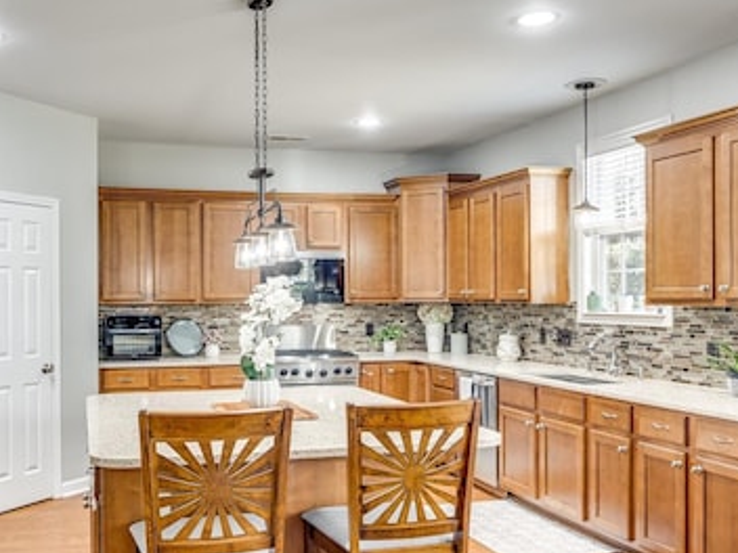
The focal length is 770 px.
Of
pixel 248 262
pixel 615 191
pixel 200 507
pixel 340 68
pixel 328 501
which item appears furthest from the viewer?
pixel 615 191

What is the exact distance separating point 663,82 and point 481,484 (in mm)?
2865

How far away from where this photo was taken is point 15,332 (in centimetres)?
476

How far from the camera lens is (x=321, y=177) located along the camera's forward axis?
6.99 metres

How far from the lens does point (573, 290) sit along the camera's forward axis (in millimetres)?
5602

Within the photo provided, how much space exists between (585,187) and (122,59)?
10.4 feet

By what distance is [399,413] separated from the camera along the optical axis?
236cm

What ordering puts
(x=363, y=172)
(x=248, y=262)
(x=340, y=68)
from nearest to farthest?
(x=248, y=262), (x=340, y=68), (x=363, y=172)

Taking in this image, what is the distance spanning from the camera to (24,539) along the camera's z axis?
4149 mm

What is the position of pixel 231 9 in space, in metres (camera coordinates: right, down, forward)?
(-0.62, -1.20, 3.45)

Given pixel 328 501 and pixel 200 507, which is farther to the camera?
pixel 328 501

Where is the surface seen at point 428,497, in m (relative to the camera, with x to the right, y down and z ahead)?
(0.18, 0.70, 2.46)

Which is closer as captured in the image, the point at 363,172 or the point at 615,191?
the point at 615,191

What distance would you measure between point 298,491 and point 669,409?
197 cm

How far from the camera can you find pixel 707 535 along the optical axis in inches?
144

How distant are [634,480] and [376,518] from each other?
6.90ft

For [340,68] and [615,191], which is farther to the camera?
[615,191]

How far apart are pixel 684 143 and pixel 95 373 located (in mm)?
3997

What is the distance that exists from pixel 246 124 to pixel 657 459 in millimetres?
3594

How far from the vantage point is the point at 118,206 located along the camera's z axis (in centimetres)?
596

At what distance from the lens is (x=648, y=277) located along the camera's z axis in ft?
14.6

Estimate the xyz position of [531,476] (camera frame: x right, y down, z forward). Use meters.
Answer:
(1.00, 1.26, 4.96)

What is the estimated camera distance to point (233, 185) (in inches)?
261
